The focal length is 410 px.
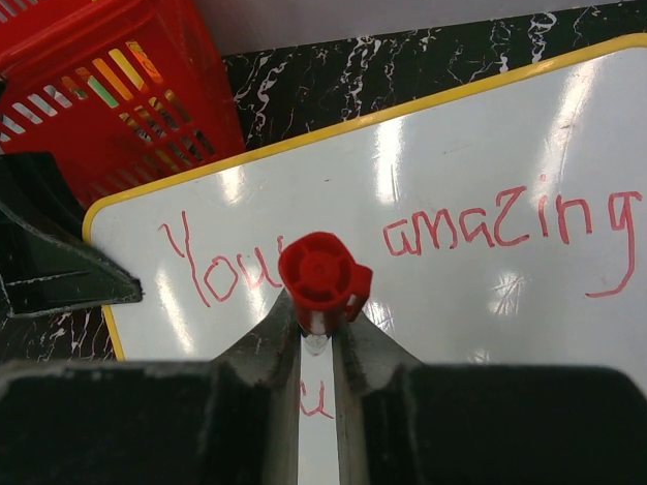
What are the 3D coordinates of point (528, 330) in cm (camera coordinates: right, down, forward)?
(10.6, 4.6, 20.8)

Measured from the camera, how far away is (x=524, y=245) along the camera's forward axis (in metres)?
0.20

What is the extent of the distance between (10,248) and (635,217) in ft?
1.14

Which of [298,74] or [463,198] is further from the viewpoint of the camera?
[298,74]

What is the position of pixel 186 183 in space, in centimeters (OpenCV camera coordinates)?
(-8.4, -3.6, 24.9)

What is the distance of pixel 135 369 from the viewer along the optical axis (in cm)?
3.4

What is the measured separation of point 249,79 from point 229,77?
4.0 cm

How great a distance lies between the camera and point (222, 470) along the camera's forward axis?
40 millimetres

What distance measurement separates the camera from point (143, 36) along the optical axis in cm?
30.6

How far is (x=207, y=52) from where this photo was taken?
0.48 meters

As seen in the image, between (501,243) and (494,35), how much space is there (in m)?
0.38

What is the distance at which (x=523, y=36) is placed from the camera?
0.46 meters

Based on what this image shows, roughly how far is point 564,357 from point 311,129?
0.39 m

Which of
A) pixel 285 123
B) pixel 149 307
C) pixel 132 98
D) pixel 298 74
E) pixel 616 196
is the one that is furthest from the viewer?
pixel 298 74

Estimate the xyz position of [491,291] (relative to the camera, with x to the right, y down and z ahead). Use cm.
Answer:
(8.8, 2.5, 21.1)

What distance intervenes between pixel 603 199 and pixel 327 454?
0.679 ft

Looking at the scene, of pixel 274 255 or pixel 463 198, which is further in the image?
pixel 274 255

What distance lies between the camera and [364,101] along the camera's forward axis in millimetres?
497

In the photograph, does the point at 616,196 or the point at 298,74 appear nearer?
the point at 616,196

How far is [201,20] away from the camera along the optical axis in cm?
52.4

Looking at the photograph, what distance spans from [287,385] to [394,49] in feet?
1.77

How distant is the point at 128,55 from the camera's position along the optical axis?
31.5 cm

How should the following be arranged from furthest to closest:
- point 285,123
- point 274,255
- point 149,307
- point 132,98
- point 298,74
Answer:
point 298,74 → point 285,123 → point 132,98 → point 149,307 → point 274,255
